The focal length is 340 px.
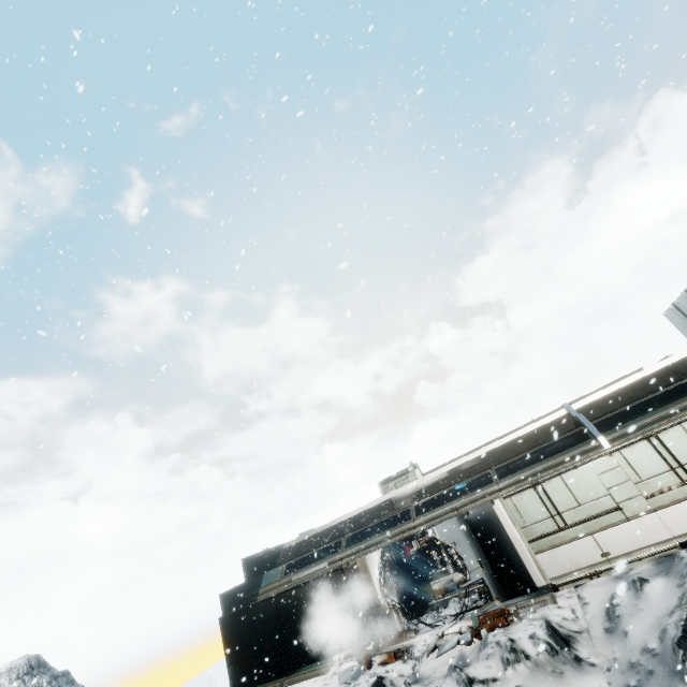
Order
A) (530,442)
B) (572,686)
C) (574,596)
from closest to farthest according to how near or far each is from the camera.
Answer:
(572,686) → (574,596) → (530,442)

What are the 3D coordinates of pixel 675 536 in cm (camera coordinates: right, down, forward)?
(931, 540, 962)

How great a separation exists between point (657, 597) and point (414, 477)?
1172 cm

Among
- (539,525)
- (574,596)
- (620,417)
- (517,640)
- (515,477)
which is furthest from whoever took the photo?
(620,417)

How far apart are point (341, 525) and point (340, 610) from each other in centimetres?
387

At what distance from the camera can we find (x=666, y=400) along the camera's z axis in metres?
15.7

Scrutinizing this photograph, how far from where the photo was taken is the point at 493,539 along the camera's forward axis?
1182 cm

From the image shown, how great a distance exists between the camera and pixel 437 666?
9859mm

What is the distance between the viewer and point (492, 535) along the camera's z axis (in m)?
11.9

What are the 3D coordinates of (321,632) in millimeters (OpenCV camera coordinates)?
(-879, 11560, 13727)

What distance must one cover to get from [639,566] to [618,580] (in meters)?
0.82

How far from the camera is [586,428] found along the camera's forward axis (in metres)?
12.1

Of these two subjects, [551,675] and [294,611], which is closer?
[551,675]

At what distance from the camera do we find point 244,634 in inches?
605

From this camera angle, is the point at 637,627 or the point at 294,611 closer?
the point at 637,627

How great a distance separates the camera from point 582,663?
7.61m

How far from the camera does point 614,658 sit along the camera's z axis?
292 inches

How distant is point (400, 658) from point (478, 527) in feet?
15.3

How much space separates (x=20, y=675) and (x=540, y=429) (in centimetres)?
2336

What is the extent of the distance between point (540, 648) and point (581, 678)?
2.75 ft

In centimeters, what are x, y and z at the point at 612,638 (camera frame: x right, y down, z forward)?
(617, 676, 788)

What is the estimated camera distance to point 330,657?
13.3 m
